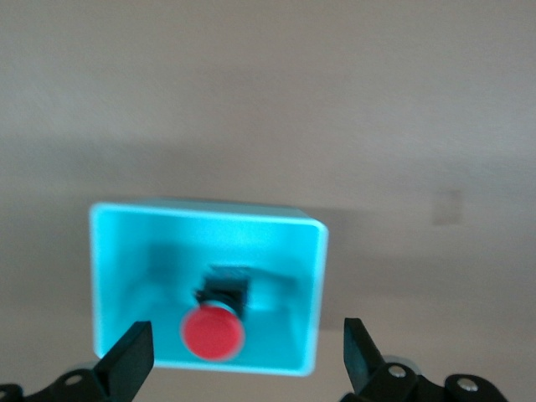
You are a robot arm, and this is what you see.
### How far should the jaws open to grab the red button located at (213, 331), in m? Number only.
0.040

### Order the blue bin located at (155, 247) and the red button located at (213, 331) by distance to the camera: which is closest?
red button

